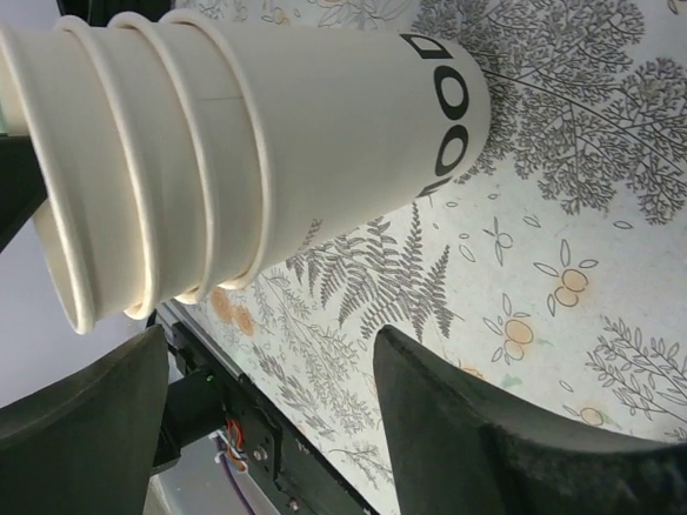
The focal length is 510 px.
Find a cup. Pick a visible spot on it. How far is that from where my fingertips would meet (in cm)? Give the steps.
Where the fingertips would meet: at (270, 334), depth ≈ 14.9 cm
Cup: at (200, 72), depth ≈ 12.5 cm
Ahead = object depth − fingertip depth = 12.5 − 14.9 = -2.4 cm
Right of the fingertips ≈ -1.7 cm
Down from the fingertips ≈ -6.7 cm
Distance = √(ahead² + right² + down²) = √((-2.4)² + (-1.7)² + (-6.7)²) = 7.3 cm
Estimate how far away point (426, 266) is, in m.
0.26
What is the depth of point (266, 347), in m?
0.43
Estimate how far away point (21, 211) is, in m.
0.18
